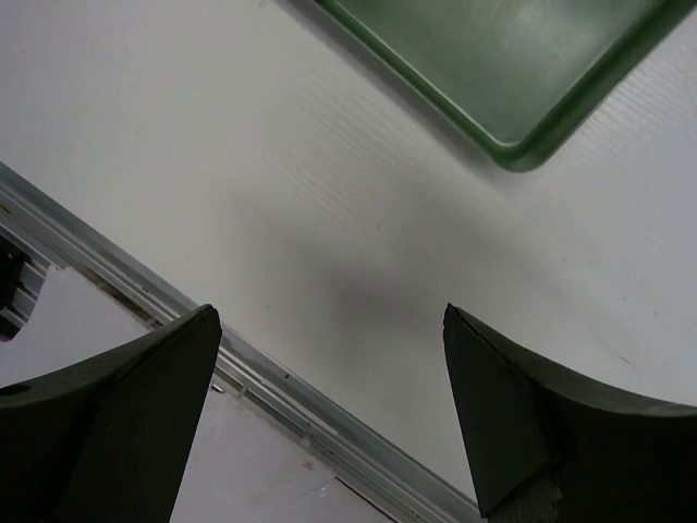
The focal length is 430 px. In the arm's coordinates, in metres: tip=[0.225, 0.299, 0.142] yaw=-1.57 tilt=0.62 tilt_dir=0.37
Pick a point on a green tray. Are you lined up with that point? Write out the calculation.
Green tray: at (516, 71)
Going straight down, the gripper lands at: (391, 232)
Offset right in the picture ≈ 0.064 m
Offset up in the picture ≈ 0.092 m
Picture right, in the arm's axes = (cos(yaw), sin(yaw)) = (cos(-1.57), sin(-1.57)) = (0.001, -1.000)
Picture up, in the arm's axes = (-sin(yaw), cos(yaw)) = (1.000, 0.001)
Move = offset right · picture right + offset up · picture up = 0.064 · (0.001, -1.000) + 0.092 · (1.000, 0.001) = (0.092, -0.064) m
New position = tip + move = (0.225, 0.299) + (0.092, -0.064) = (0.317, 0.235) m
Distance to move = √(0.092² + (-0.064)²) = 0.112 m
Lined up (within 0.02 m)? 0.112 ≥ 0.02, so no
